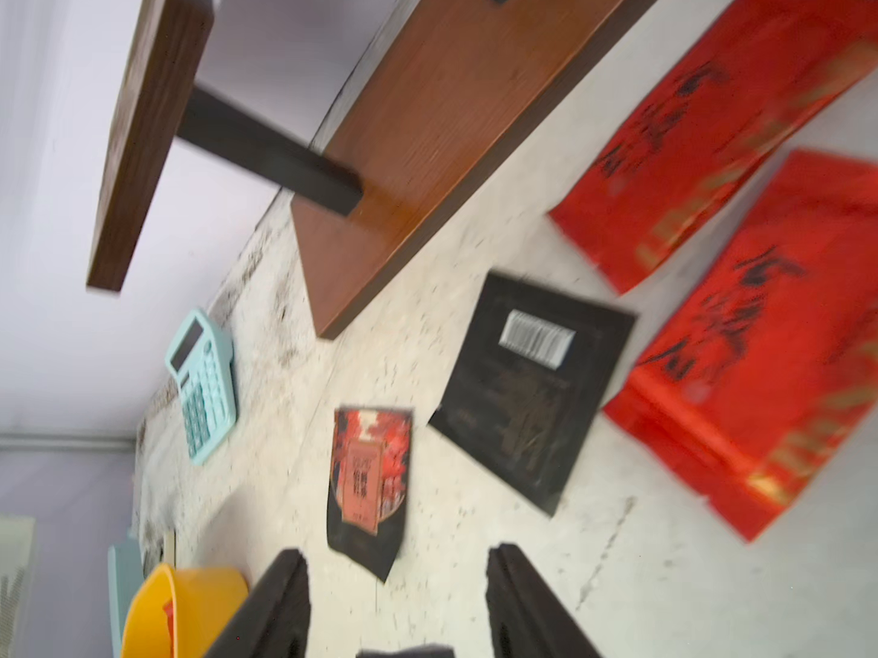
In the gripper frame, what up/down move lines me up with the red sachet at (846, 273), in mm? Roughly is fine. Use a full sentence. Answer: The up/down offset of the red sachet at (846, 273) from the tool axis, in the gripper's own frame, is 51 millimetres up.
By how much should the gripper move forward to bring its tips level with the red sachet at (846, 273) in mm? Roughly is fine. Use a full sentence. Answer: The axial distance from the jaws to the red sachet at (846, 273) is 51 millimetres.
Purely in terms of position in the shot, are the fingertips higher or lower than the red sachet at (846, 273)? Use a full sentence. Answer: In the shot, the fingertips appear lower than the red sachet at (846, 273).
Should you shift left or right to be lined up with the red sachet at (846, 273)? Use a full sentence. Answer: In the photo, the red sachet at (846, 273) is found to the right of the gripper.
